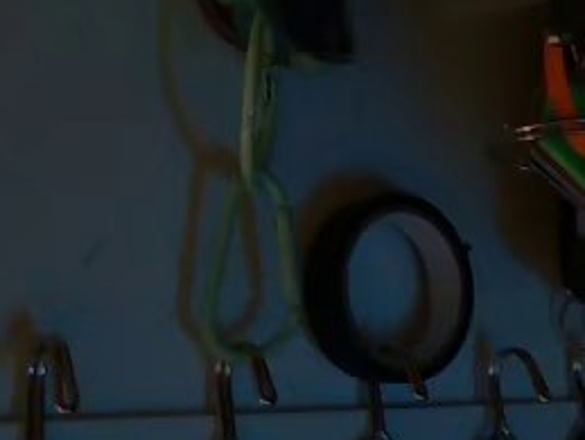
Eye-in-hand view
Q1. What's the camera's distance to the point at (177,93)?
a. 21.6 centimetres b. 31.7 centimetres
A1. a

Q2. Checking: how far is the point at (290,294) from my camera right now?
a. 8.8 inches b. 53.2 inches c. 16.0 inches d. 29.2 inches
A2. a

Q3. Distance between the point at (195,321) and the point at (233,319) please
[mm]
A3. 10 millimetres

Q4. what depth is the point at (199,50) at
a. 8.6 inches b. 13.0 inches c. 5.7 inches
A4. a

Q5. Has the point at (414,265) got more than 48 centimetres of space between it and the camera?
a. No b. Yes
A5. a

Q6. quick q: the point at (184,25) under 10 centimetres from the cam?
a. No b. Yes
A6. a

